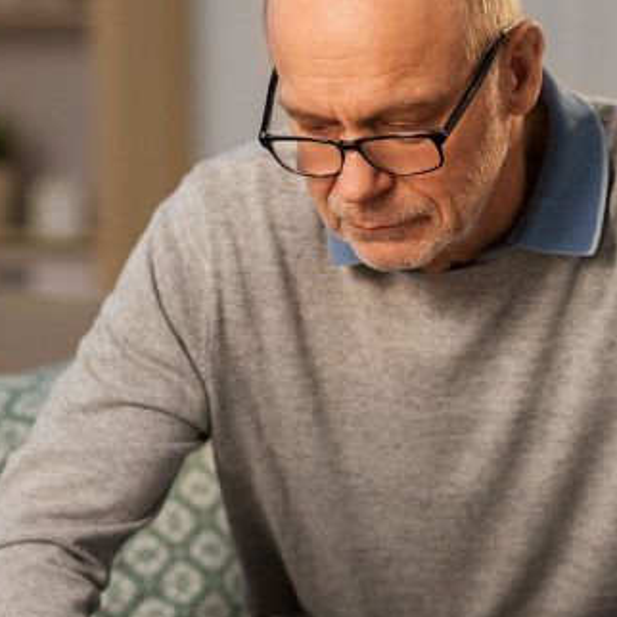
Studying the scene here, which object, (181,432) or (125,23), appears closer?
(181,432)

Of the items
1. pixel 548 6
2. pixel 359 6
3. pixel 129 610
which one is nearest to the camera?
pixel 359 6

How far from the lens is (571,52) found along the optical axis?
436 cm

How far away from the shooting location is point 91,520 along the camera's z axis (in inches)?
66.7

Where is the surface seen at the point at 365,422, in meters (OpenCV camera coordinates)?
(0.05, 0.09, 1.79)

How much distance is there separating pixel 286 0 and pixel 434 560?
1.55 feet

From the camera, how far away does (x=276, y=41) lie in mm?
1610

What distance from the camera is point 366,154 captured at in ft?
5.20

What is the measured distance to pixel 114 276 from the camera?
4.44 metres

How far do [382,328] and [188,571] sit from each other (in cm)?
57

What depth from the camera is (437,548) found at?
1.78 m

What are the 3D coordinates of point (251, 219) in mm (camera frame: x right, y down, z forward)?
(-46, -73, 1826)

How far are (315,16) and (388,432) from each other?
37cm

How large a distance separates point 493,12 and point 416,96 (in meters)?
0.12

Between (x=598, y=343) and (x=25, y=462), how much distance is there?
452 mm

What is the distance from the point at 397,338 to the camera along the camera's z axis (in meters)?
1.78

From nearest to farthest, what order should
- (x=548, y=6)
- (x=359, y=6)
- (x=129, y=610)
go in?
(x=359, y=6) < (x=129, y=610) < (x=548, y=6)

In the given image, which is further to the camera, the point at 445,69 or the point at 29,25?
the point at 29,25

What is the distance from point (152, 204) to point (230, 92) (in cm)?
31

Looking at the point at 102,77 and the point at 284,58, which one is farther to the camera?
the point at 102,77

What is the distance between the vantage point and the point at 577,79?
4359mm

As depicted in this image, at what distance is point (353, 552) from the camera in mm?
1810

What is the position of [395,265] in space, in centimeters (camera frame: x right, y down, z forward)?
(6, -3, 164)
